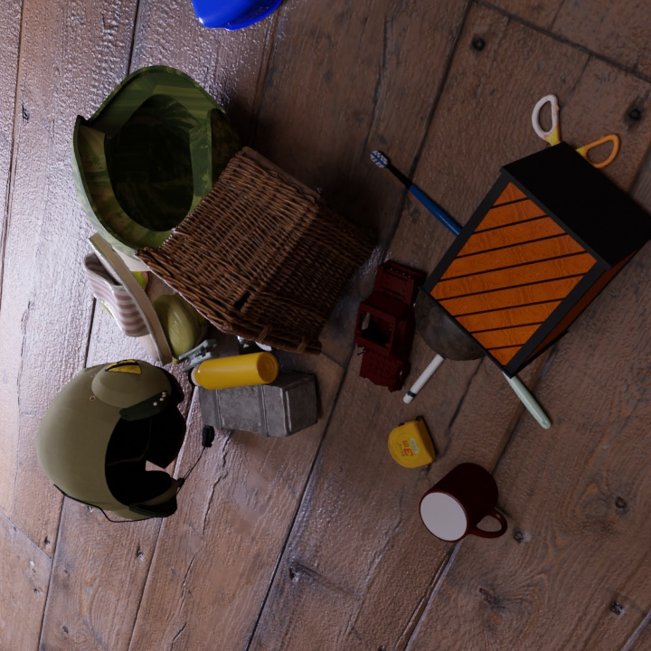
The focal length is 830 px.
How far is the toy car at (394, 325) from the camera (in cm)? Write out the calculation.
Opposite edges: (397, 261), (376, 385)
Physical span ~ 16.2 cm
Span in pixels = sqrt((397 - 376)**2 + (385 - 261)**2) = 126 px
Depth = focal length * physical span / span in pixels = 830 * 16.2 / 126 = 106.7 cm
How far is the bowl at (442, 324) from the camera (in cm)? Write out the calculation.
Opposite edges: (418, 292), (482, 357)
Physical span ~ 11.0 cm
Span in pixels = sqrt((482 - 418)**2 + (357 - 292)**2) = 91 px
Depth = focal length * physical span / span in pixels = 830 * 11.0 / 91 = 100.3 cm
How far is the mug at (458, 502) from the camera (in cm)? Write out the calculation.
Opposite edges: (420, 517), (506, 518)
Physical span ~ 11.0 cm
Span in pixels = sqrt((506 - 420)**2 + (518 - 517)**2) = 86 px
Depth = focal length * physical span / span in pixels = 830 * 11.0 / 86 = 106.2 cm
